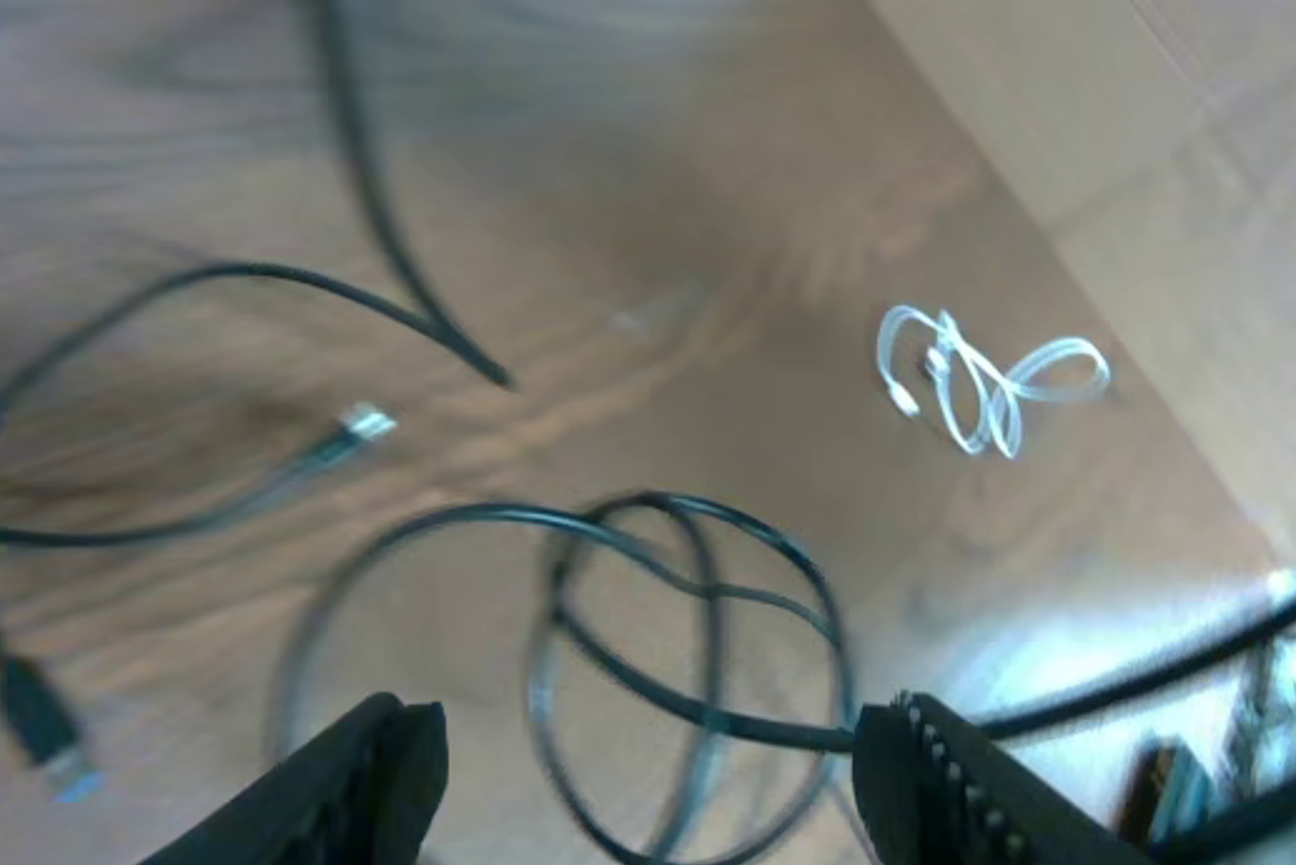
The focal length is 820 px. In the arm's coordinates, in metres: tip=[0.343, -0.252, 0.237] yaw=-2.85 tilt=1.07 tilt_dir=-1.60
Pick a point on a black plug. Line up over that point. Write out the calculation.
Black plug: at (38, 718)
Spot straight below the gripper: (284, 855)
Gap right in the picture ≈ -0.083 m
Gap up in the picture ≈ 0.035 m
Picture right, in the arm's axes = (cos(yaw), sin(yaw)) = (cos(-2.85), sin(-2.85)) = (-0.958, -0.287)
Picture up, in the arm's axes = (-sin(yaw), cos(yaw)) = (0.287, -0.958)
Move = gap right × picture right + gap up × picture up = -0.083 × (-0.958, -0.287) + 0.035 × (0.287, -0.958) = (0.090, -0.010) m
Goal = tip + move = (0.343, -0.252) + (0.090, -0.010) = (0.433, -0.262) m
Distance to move = √(0.090² + (-0.010)²) = 0.091 m
Lined up before moving (within 0.02 m)? 0.091 ≥ 0.02, so no
